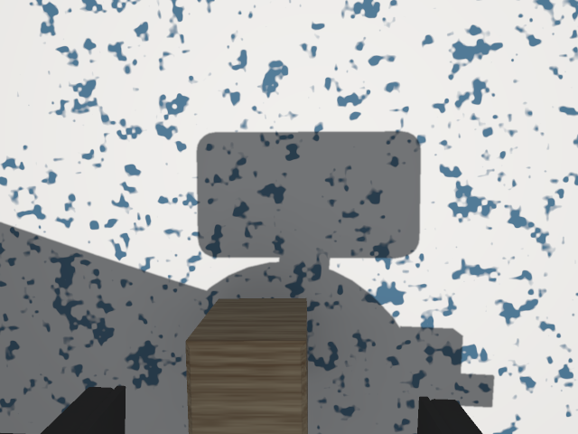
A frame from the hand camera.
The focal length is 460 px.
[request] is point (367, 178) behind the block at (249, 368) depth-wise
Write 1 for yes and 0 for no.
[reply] 1
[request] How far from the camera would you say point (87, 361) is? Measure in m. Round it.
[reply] I'd estimate 0.16 meters.
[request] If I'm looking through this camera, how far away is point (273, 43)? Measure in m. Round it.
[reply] About 0.15 meters.
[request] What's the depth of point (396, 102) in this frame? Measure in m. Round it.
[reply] It's about 0.15 meters away.
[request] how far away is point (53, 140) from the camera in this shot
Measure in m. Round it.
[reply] The depth is 0.16 meters.
